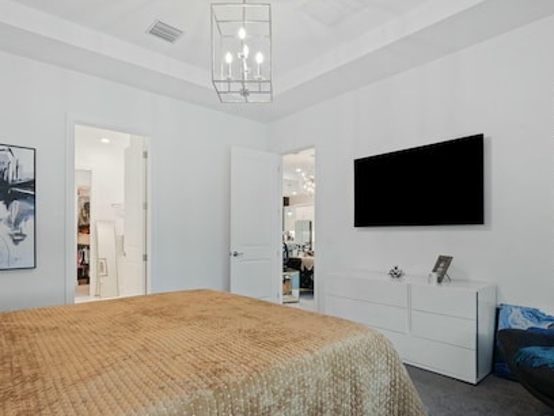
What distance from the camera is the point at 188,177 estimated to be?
4.54 metres

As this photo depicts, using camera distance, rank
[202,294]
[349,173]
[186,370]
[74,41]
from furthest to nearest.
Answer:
[349,173], [74,41], [202,294], [186,370]

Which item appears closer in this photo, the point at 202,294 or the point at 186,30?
the point at 202,294

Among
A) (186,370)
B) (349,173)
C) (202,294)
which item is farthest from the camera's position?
(349,173)

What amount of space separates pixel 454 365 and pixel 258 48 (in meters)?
3.30

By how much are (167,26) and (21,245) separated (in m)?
2.31

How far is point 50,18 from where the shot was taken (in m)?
3.19

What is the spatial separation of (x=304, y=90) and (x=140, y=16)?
1.79 metres

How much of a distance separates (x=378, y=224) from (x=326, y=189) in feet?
2.95

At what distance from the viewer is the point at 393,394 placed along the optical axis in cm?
162

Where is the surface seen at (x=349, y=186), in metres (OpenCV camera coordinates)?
(0.85, -0.23, 4.24)

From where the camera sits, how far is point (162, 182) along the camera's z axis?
169 inches

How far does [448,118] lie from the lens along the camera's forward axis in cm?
337

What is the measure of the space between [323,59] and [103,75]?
222 centimetres

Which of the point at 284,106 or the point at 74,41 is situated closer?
the point at 74,41

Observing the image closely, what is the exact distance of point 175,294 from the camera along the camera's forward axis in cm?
269

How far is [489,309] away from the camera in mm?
2798

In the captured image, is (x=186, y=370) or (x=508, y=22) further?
(x=508, y=22)

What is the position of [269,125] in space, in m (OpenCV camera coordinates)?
(-0.09, -1.18, 5.43)

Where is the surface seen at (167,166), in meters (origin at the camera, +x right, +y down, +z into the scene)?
(-1.26, -0.47, 4.37)

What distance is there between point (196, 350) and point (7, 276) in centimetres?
276

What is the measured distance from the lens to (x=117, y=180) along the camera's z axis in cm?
697

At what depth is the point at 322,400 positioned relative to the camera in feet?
4.45
